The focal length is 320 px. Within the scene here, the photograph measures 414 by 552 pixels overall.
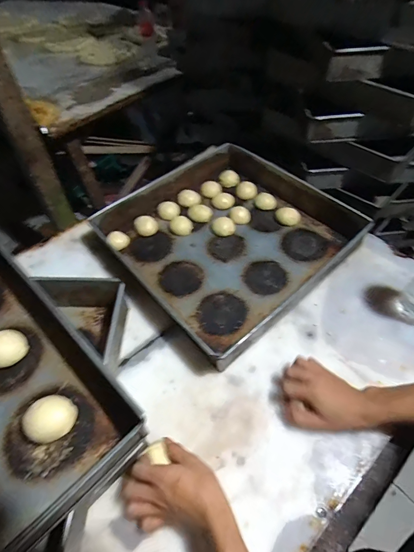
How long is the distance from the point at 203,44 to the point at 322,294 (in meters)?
0.915

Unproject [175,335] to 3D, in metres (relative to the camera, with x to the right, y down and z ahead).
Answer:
(-0.056, 0.105, 0.572)

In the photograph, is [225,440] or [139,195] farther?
[139,195]

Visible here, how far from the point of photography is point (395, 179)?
2.771ft

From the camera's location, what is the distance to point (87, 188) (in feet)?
4.779

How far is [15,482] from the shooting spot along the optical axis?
1.066ft

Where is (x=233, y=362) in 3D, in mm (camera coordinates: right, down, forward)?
(45, 145, 541)

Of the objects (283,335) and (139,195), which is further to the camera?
(139,195)

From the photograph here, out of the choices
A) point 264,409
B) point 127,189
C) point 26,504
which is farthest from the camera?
point 127,189

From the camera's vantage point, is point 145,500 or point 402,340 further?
point 402,340

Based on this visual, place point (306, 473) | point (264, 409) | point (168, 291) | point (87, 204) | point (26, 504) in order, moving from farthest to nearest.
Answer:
1. point (87, 204)
2. point (168, 291)
3. point (264, 409)
4. point (306, 473)
5. point (26, 504)

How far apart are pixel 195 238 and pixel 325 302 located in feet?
0.984

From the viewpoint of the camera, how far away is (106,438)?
352 millimetres

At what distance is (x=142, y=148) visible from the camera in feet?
5.233

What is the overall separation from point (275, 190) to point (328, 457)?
1.858 ft

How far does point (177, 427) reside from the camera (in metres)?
0.479

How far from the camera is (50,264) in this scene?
2.237ft

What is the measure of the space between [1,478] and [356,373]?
0.487 m

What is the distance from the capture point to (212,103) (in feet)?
3.925

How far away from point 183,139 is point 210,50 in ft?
1.676

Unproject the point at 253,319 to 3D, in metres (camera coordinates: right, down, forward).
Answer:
(0.084, 0.077, 0.579)

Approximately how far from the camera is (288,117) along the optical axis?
2.967ft

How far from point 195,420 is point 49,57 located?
1.889 m
